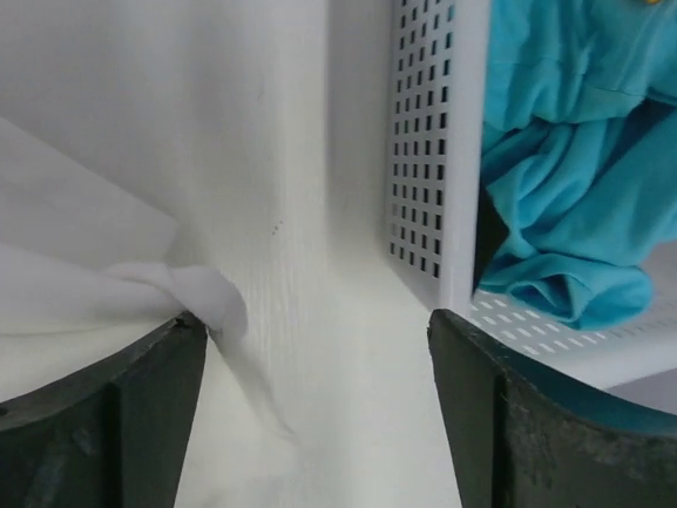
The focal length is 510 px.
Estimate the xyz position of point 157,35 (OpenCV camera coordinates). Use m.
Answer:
(-0.084, -0.101, 0.227)

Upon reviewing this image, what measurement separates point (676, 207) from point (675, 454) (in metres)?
0.222

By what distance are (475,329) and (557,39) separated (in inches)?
7.41

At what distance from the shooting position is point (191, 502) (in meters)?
0.271

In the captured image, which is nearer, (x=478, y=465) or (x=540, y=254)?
(x=478, y=465)

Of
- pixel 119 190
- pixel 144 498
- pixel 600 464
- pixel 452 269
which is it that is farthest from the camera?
pixel 119 190

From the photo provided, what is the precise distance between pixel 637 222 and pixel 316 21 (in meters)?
0.190

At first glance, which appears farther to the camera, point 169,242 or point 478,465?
point 169,242

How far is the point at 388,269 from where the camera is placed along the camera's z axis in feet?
1.028

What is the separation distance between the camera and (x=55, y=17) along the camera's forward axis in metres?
0.205

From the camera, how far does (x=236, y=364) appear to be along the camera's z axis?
269 mm

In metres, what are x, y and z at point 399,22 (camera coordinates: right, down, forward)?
(0.030, -0.117, 0.253)

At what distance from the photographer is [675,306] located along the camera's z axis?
313 millimetres

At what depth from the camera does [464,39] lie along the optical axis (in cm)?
18.5

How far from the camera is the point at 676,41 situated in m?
0.227

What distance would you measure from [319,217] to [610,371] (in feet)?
0.563

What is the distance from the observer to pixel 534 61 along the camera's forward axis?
24.8 centimetres

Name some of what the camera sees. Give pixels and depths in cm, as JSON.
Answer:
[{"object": "basket", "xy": [427, 144], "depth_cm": 21.7}, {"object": "teal shirt", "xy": [616, 122], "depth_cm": 24.1}]
